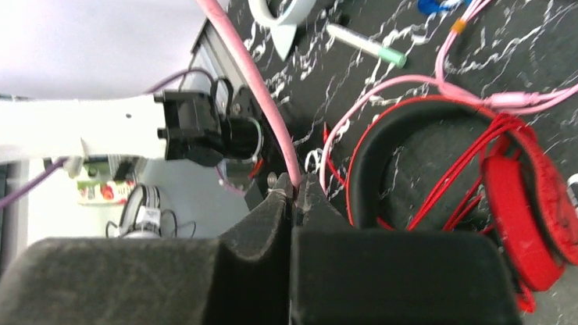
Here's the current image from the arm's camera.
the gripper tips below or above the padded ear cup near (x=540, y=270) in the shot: above
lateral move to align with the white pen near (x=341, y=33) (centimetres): right: 4.2
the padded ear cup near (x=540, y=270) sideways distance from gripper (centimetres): right: 13.4
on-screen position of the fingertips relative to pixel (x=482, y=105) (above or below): below
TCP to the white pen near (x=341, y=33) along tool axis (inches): 10.6
